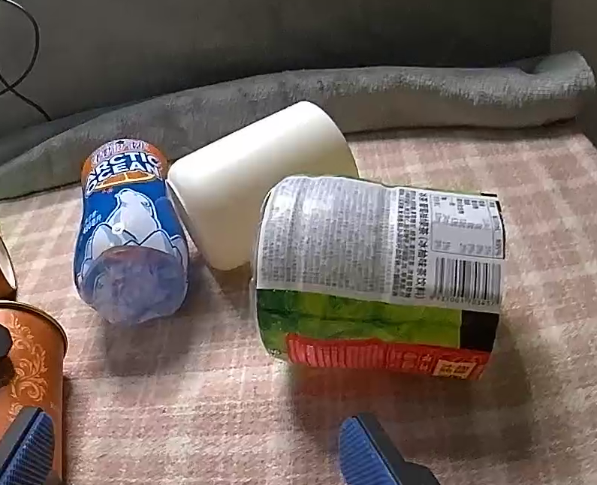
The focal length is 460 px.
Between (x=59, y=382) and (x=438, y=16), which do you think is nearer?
(x=59, y=382)

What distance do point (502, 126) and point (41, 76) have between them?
39.8cm

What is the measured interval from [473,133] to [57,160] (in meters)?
0.356

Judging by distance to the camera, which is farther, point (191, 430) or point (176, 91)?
point (176, 91)

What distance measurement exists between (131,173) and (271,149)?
0.294 ft

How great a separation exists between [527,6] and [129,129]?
0.368 m

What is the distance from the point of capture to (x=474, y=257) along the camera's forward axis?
158 millimetres

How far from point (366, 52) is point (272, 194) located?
245 millimetres

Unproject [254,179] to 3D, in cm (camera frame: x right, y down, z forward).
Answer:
(-2.2, -3.3, 23.8)

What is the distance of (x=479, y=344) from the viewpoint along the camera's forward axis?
0.160 metres

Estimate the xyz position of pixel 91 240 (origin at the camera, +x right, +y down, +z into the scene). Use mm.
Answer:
(-104, -2, 217)

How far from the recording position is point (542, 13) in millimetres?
336

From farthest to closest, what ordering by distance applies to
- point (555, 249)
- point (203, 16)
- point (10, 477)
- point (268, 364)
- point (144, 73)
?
point (144, 73)
point (203, 16)
point (555, 249)
point (268, 364)
point (10, 477)

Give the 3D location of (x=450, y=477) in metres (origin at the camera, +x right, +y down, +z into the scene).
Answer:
(0.067, 0.091, 0.165)

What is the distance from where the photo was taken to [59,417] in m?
0.183

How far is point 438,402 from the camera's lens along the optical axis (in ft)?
0.628

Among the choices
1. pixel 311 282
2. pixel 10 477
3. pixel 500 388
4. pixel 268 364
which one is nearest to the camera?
pixel 10 477

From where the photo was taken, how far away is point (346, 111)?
34.8 centimetres

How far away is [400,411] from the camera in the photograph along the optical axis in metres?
0.191

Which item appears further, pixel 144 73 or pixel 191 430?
pixel 144 73

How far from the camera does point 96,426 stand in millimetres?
201

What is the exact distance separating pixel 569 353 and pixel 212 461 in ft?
0.588

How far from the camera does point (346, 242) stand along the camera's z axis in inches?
6.53
